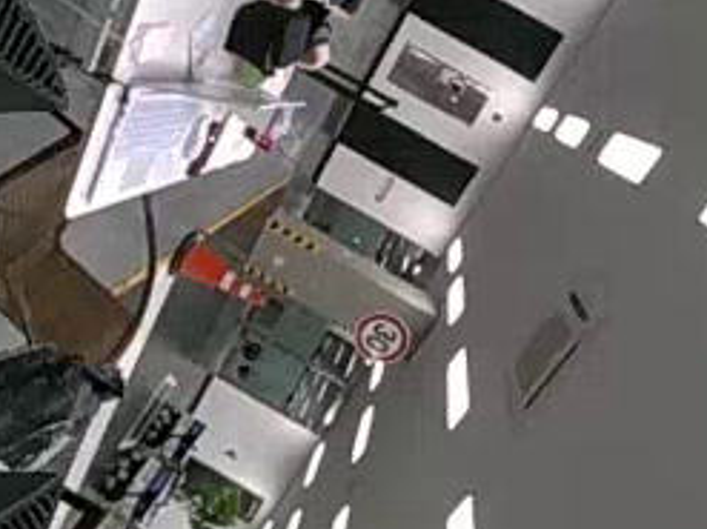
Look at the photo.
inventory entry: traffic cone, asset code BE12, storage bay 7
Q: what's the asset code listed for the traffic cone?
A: BE12
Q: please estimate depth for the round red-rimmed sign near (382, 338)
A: 5.28 metres
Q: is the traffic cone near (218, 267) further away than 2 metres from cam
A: yes
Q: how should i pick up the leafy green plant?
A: gently, without crushing the leaves
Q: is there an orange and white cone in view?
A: yes, there is
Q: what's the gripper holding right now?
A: nothing that i can see
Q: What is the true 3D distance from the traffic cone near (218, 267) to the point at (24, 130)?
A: 2.88 metres
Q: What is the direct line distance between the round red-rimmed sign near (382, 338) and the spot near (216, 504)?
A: 5.55 metres
